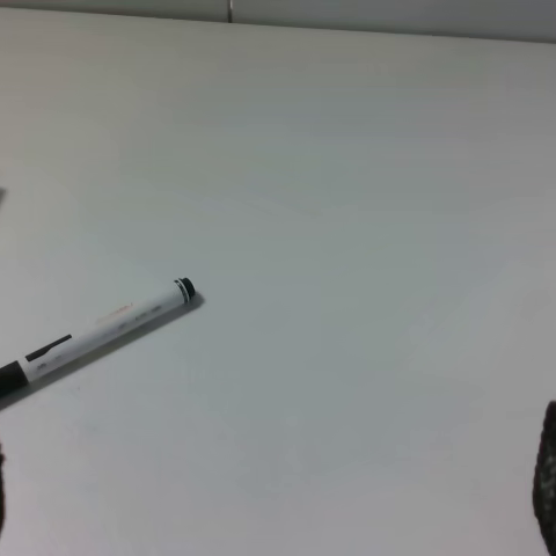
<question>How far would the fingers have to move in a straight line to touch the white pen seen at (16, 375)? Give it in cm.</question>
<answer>31.1</answer>
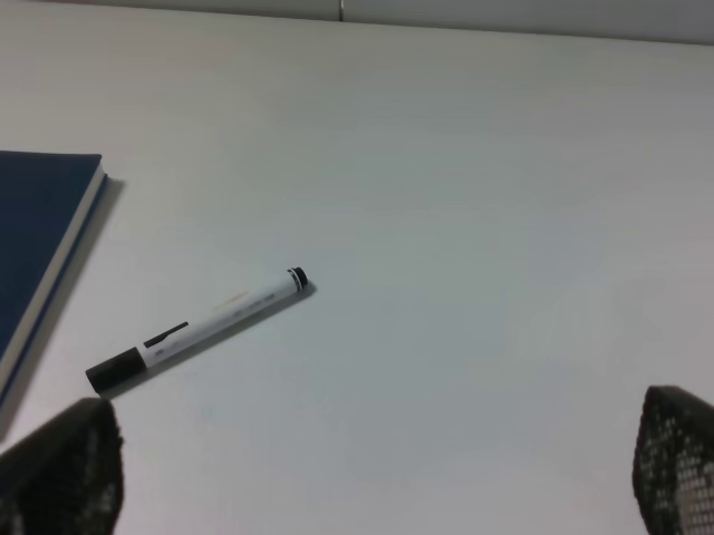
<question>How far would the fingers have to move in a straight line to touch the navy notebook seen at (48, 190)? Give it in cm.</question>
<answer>42.7</answer>
